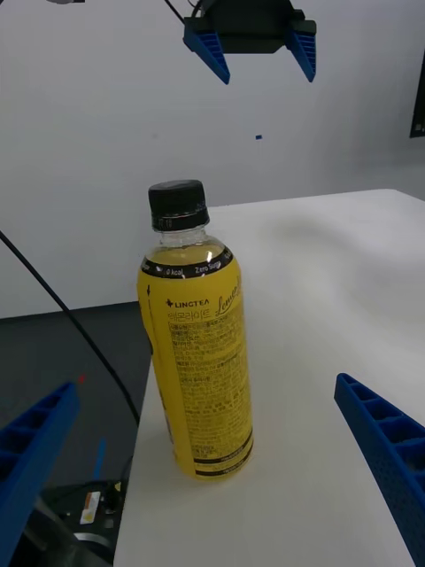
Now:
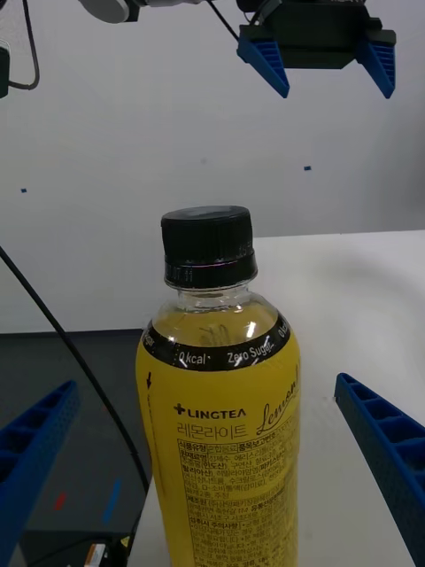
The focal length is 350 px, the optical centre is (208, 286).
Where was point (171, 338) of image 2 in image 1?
[160, 263]
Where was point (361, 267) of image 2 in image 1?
[306, 225]
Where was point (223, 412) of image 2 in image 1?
[195, 302]
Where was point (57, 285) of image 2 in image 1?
[18, 268]
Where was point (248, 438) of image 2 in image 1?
[211, 318]
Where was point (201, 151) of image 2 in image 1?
[153, 123]
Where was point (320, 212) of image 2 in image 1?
[273, 178]
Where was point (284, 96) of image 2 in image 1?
[226, 82]
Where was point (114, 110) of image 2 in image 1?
[60, 83]
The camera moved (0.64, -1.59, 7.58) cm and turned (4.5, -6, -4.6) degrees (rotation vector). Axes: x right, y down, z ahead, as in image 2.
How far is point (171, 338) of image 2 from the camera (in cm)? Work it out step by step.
Same point in image 1: (160, 263)
Lens distortion: small
With the camera's turn undone = (160, 263) rotated by (-4.5, 6, 4.6) degrees = (198, 288)
Disparity in y = 288 - 338 = -50 px
Pixels from centre = 288 - 286 = 2 px
Depth = (focal length × move down - pixels from centre × move ahead) / disparity = (350 × (-1.59) - 2 × 7.58) / (-50) = (-556.5 - 15.16) / (-50) = -571.66 / (-50) = 11.4 cm
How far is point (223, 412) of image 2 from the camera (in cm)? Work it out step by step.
Same point in image 1: (195, 302)
Lens distortion: small
With the camera's turn undone = (195, 302) rotated by (-4.5, 6, 4.6) degrees = (229, 330)
Disparity in y = 330 - 412 = -82 px
Pixels from centre = 330 - 286 = 44 px
Depth = (focal length × move down - pixels from centre × move ahead) / disparity = (350 × (-1.59) - 44 × 7.58) / (-82) = (-556.5 - 333.52) / (-82) = -890.02 / (-82) = 10.9 cm
